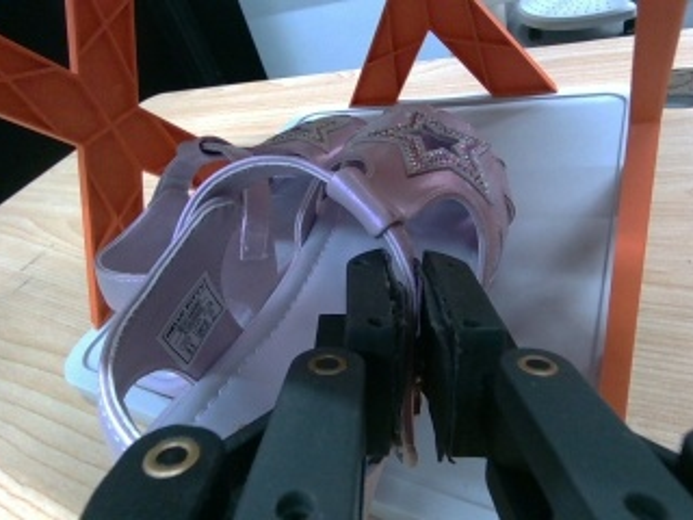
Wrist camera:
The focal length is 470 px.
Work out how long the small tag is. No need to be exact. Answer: 24 mm
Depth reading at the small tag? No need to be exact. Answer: 154 mm
